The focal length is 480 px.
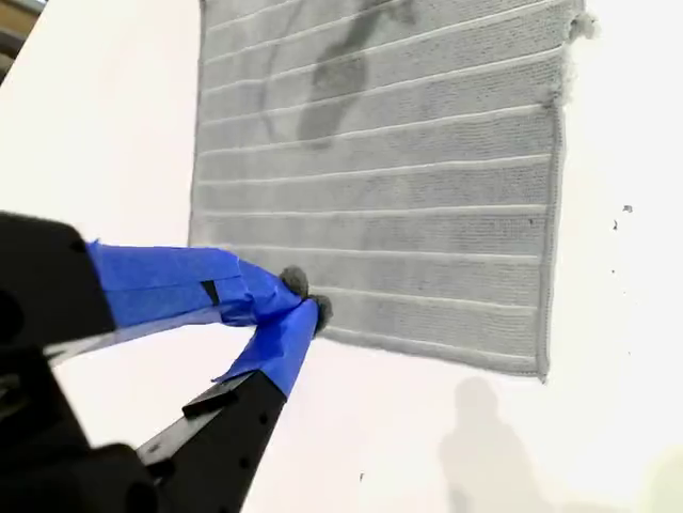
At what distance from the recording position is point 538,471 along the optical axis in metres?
0.225

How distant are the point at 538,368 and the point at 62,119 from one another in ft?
1.893

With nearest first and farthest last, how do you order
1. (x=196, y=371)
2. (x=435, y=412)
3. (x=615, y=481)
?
(x=615, y=481) < (x=435, y=412) < (x=196, y=371)

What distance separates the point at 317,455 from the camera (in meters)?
0.297

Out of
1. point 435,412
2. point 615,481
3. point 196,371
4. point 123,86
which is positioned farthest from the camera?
point 123,86

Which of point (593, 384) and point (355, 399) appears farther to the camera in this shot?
point (355, 399)

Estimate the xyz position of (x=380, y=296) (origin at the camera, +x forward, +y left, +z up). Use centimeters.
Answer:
(28.2, -2.1, -2.4)

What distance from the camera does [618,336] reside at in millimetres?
211

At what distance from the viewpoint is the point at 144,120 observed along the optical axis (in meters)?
0.455

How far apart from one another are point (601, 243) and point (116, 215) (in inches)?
16.67

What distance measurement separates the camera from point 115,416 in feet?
1.384

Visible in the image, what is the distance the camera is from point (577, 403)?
0.715 feet

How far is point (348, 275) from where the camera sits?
298mm

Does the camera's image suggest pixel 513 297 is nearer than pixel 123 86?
Yes

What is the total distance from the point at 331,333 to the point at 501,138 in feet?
0.491

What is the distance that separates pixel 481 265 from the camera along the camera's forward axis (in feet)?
0.816

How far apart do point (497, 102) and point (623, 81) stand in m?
0.057

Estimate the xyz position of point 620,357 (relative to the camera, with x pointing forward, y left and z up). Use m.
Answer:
(0.210, -0.119, -0.044)

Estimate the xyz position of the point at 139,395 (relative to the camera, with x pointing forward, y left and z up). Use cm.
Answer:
(40.3, 17.2, -11.7)

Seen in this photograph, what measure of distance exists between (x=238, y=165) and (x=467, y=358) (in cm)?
22.5

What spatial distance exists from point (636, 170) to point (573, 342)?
8.1 cm

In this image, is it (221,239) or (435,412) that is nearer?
(435,412)

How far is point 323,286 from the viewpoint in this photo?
308 millimetres
